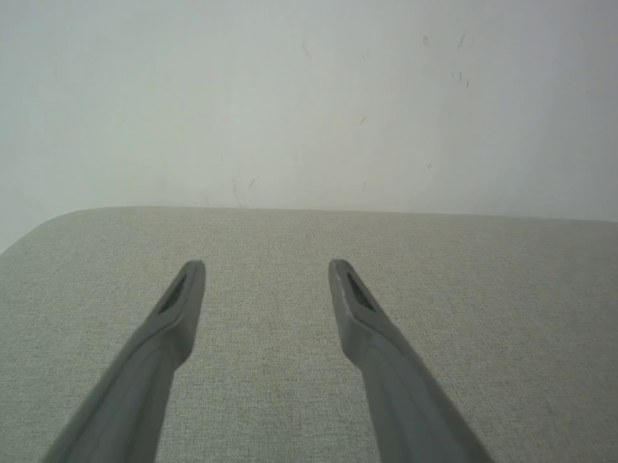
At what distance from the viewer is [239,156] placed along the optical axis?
1.970 ft

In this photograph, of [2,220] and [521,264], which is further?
[2,220]

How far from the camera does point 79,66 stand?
48.6 centimetres

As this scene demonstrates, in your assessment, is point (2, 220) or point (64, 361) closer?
point (64, 361)

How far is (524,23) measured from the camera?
554 mm

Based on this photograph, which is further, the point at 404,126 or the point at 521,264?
the point at 404,126

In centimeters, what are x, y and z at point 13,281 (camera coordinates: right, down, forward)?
(-30.9, 5.4, 30.0)

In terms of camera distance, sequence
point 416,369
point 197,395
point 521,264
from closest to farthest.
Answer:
point 416,369, point 197,395, point 521,264

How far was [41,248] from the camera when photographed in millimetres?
360

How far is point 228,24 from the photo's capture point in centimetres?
49.2

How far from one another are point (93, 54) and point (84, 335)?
0.484 m

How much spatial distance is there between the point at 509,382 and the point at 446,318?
63mm

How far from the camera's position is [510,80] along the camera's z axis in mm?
598

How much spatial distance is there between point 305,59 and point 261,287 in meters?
0.418

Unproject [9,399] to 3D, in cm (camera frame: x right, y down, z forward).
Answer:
(-20.5, 11.6, 19.5)

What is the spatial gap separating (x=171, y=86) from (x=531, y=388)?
2.003 ft

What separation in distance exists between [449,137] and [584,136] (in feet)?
0.964

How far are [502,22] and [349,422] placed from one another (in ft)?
2.171

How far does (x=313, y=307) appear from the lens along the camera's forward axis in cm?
28.7

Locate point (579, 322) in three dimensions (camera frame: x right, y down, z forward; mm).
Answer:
(246, 83, 307)

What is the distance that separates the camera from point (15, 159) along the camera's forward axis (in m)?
0.544

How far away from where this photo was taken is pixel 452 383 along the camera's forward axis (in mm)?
238

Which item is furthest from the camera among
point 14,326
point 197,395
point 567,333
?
point 567,333
